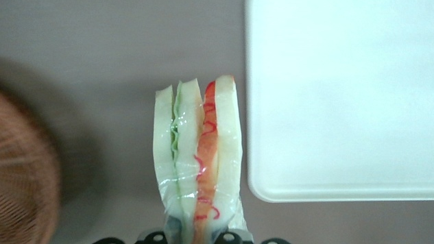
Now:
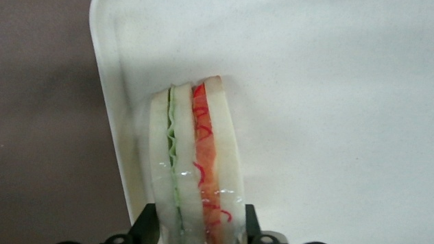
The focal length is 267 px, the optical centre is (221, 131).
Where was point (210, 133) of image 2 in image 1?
moved
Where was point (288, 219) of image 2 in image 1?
[348, 139]
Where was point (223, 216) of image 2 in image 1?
moved
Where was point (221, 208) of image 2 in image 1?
moved
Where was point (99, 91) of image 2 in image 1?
[245, 45]
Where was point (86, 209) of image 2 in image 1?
hidden
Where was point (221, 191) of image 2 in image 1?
moved
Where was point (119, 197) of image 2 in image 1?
[244, 113]
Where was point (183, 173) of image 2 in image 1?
moved
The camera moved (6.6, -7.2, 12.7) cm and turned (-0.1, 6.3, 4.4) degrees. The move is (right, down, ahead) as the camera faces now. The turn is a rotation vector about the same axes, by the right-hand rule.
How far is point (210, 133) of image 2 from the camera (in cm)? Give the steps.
Same point in image 1: it moved, so can't triangulate
Estimated depth: about 14.1 cm
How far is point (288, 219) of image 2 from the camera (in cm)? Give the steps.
Same point in image 1: (348, 139)
Lens distortion: small
Corrected for the turn = (348, 139) rotated by (0.1, -6.3, -4.4) degrees = (314, 130)
Shift in y = 130 - 219 = -89 px
Pixels from centre = 130 - 131 = -1 px
Depth = (focal length * move down - pixels from centre * move ahead) / shift = (267 * (-7.2) - (-1) * 12.7) / (-89) = (-1922.4 - (-12.7)) / (-89) = -1909.7 / (-89) = 21.5 cm
